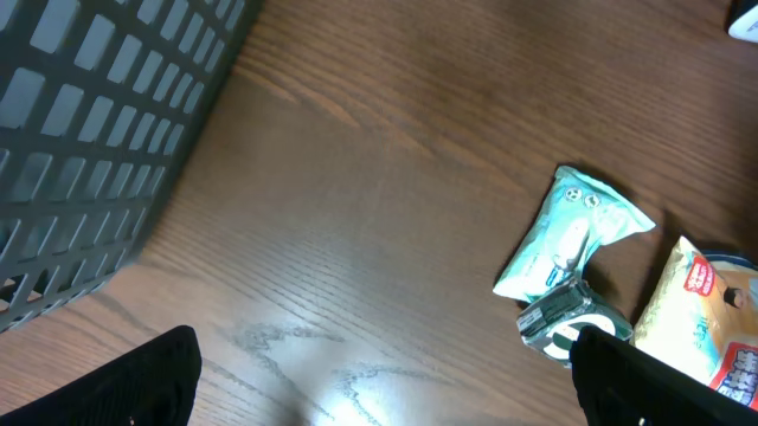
Question: Operator question: is the green packet seen at (572, 308) to the gripper's left in this view? Write 1 for yes and 0 for no.
Answer: 0

Question: Teleop check — nudging the hand 7 centimetres forward, would it still be short of the green packet seen at (572, 308)? Write 1 for yes and 0 for no.
Answer: 1

Question: With respect to the gripper, is the teal packet seen at (588, 218) located on the left or on the right?
Answer: Aligning the TCP with the teal packet seen at (588, 218) requires a shift to the right.

